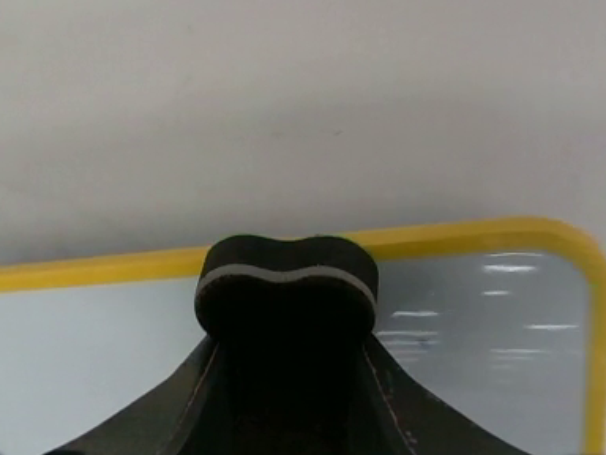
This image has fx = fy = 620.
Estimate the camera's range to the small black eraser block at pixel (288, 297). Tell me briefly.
Roughly 5.2 inches.

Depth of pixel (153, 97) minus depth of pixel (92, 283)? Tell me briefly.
Pixel (153, 97) is 6.9 inches farther back.

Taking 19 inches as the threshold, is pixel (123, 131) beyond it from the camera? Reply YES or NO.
NO

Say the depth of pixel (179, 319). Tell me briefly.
Around 6.3 inches.

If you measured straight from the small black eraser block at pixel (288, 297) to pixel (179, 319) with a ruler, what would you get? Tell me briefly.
About 1.6 inches, straight-line.

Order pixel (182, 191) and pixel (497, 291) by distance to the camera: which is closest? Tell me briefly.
Pixel (497, 291) is closer.

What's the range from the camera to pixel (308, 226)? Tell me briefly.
It's roughly 12.1 inches from the lens.

